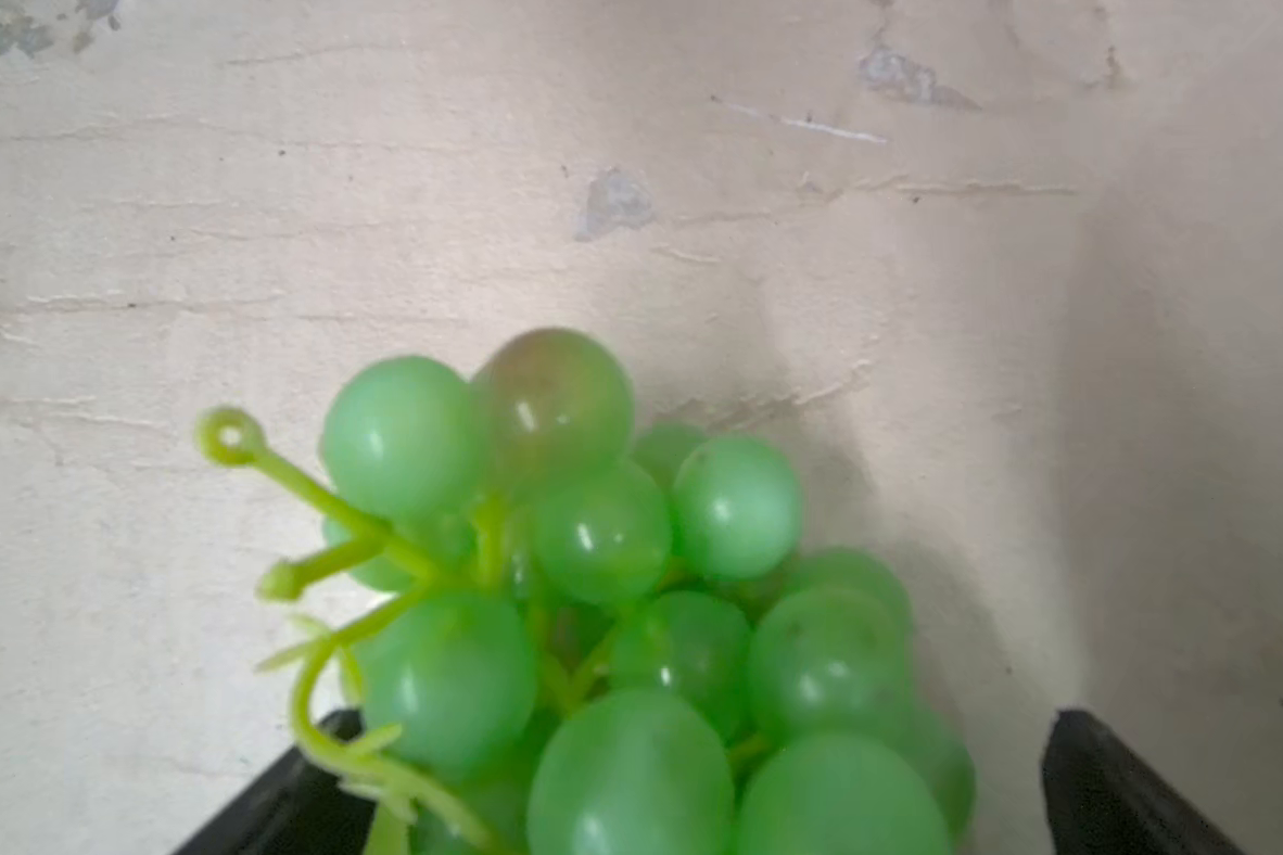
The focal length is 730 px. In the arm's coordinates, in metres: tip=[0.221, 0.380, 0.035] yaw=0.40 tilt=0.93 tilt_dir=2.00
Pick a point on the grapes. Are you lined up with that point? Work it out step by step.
Grapes: at (640, 787)
Spot straight below the gripper: (702, 765)
Gap right in the image: about -0.004 m
Gap up in the image: about 0.000 m
Image right, in the arm's axes = (cos(yaw), sin(yaw)) = (cos(0.40), sin(0.40)) = (0.921, 0.389)
Image up, in the arm's axes = (-sin(yaw), cos(yaw)) = (-0.389, 0.921)
Move = gap right * image right + gap up * image up = -0.004 * (0.921, 0.389) + 0.000 * (-0.389, 0.921) = (-0.004, -0.002) m
Target = tip + move = (0.221, 0.380) + (-0.004, -0.002) = (0.217, 0.378) m
Length of the move = sqrt((-0.004)^2 + (-0.002)^2) = 0.004 m
Lined up (within 0.02 m)? 0.004 < 0.02, so yes
